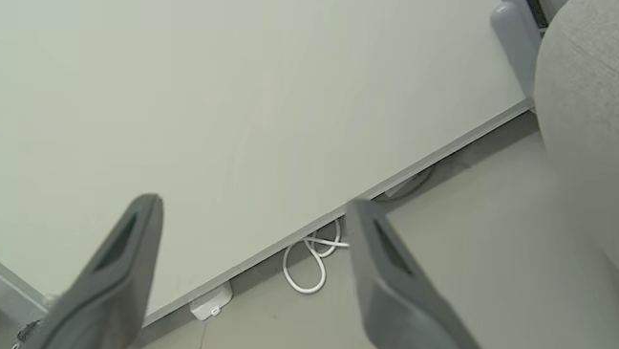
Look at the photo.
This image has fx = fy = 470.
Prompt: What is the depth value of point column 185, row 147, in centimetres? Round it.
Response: Approximately 76cm

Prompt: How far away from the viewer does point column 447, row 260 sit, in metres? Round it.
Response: Approximately 0.74m

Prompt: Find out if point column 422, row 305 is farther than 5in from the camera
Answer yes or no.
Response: No

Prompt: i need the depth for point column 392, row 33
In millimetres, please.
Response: Approximately 702mm

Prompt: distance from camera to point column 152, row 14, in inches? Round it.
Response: Approximately 25in

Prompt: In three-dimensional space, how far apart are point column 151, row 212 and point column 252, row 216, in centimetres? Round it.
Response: Approximately 76cm

